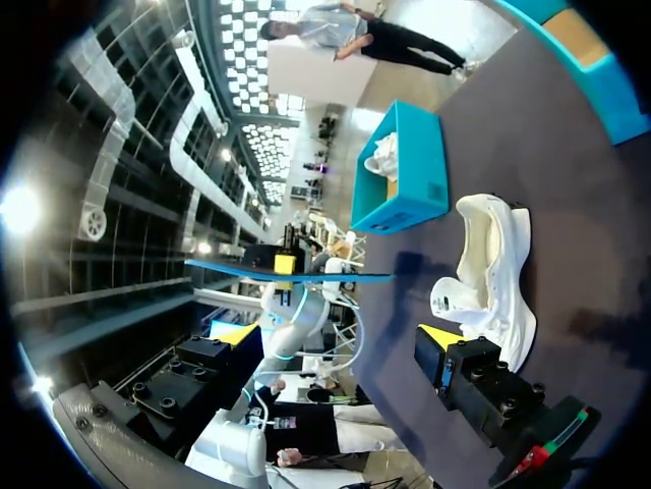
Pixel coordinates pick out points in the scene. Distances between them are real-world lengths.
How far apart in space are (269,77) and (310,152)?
340.0cm

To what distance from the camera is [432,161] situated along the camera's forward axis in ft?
1.48

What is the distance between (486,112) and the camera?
12.02 inches

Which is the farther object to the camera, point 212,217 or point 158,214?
point 212,217

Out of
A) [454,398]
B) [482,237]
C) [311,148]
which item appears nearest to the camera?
[454,398]

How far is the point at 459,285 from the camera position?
25.0 cm

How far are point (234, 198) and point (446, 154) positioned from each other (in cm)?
858.8

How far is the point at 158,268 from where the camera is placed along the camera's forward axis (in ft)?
14.16

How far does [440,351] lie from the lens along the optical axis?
0.08m

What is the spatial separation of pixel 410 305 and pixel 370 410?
94.7 cm

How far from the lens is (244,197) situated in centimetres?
781.7

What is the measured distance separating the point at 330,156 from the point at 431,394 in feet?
25.47

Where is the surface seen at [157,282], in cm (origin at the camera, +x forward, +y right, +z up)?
(430.7, -509.3, -89.6)

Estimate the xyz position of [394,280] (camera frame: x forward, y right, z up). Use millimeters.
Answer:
(689, 180, -100)

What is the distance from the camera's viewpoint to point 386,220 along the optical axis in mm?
596

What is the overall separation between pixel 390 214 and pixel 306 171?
7.67 meters

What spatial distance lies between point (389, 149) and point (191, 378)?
0.66 meters

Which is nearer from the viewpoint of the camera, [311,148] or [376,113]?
[376,113]

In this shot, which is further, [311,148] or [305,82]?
[311,148]

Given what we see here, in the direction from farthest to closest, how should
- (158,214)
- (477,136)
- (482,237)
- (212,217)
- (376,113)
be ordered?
(212,217) → (158,214) → (376,113) → (477,136) → (482,237)

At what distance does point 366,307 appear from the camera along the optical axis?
0.90 meters

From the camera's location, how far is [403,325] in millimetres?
583

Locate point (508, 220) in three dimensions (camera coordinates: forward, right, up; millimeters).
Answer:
(225, 230, 41)
